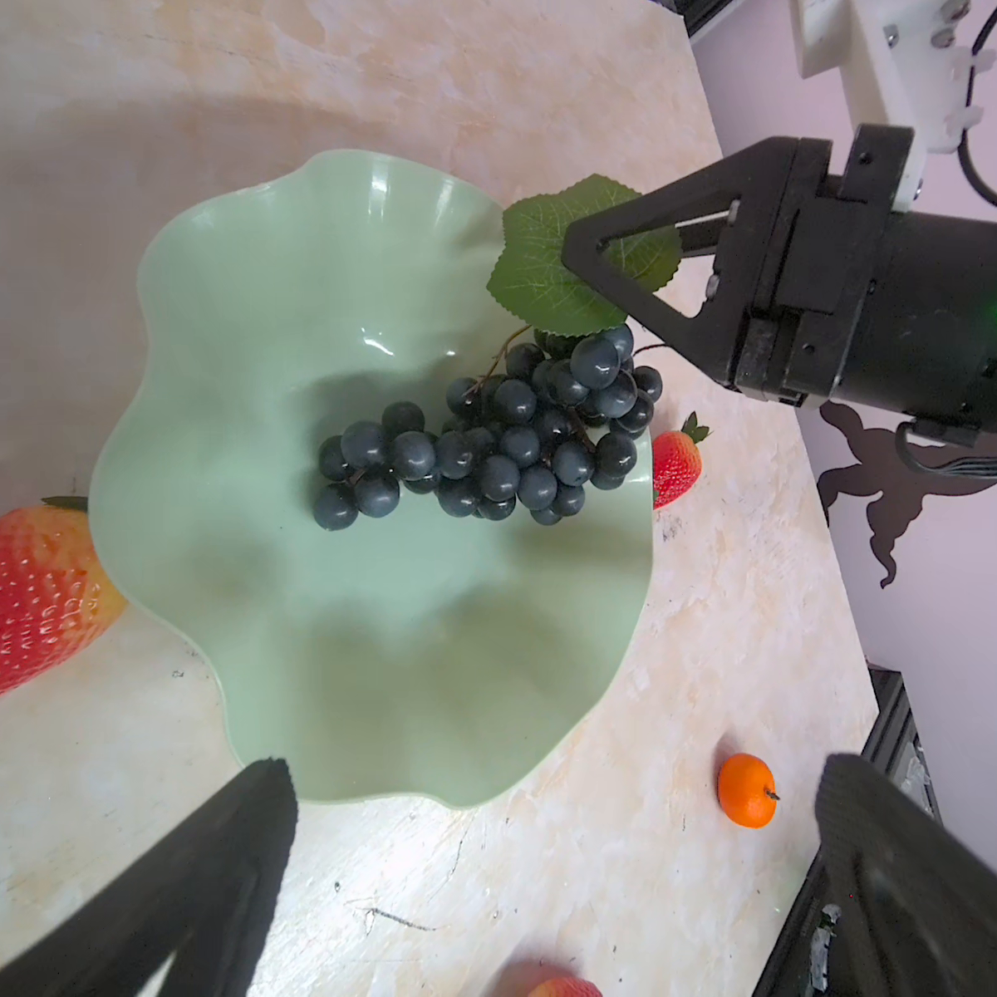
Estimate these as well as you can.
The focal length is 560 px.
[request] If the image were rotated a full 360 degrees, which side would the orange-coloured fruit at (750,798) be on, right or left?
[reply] right
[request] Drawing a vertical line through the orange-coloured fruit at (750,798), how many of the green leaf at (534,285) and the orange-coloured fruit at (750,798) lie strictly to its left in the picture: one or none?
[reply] one
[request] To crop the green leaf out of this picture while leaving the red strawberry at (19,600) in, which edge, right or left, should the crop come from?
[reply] right
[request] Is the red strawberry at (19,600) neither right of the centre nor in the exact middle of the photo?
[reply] yes
